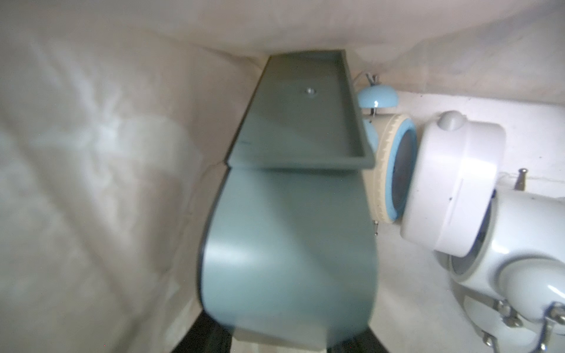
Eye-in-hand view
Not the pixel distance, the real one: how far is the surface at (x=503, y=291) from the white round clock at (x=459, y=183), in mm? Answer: Roughly 58 mm.
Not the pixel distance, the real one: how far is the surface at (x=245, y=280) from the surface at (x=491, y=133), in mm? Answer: Roughly 140 mm.
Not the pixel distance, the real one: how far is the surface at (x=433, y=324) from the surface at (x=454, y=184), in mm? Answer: Roughly 121 mm.
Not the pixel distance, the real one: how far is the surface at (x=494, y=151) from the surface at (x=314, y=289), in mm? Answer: Roughly 122 mm.
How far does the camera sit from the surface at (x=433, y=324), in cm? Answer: Roughly 15.8 cm.
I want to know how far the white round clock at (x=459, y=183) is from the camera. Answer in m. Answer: Roughly 0.106 m.
